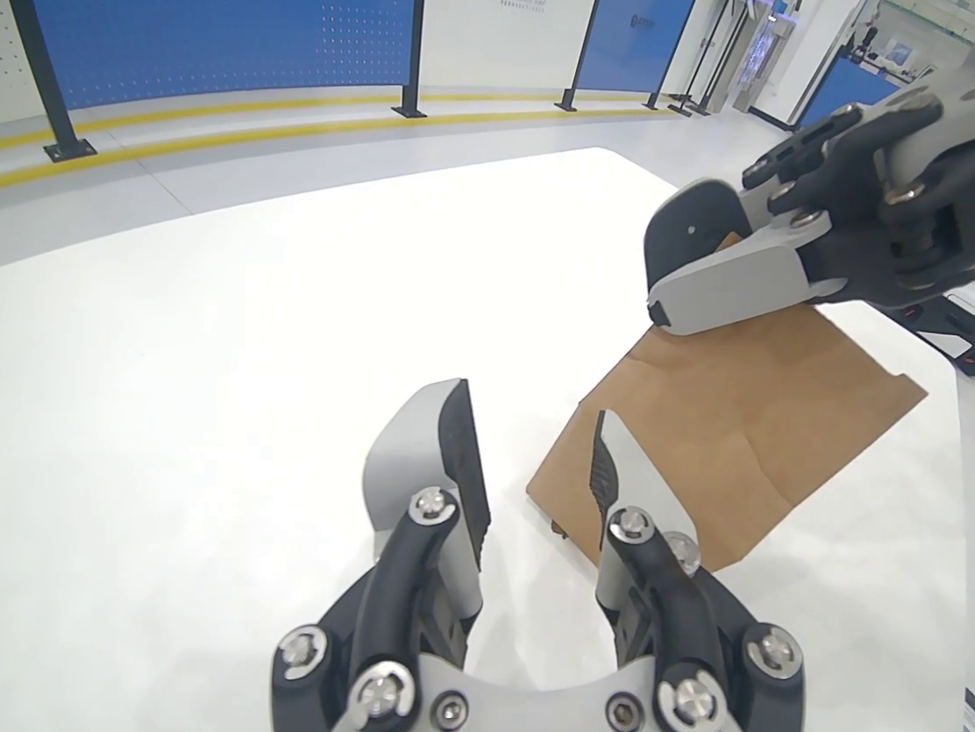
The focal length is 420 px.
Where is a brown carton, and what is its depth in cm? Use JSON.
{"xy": [736, 429], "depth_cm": 15.9}
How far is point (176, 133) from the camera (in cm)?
152.3
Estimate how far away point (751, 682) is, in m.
0.066
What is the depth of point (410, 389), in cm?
25.8
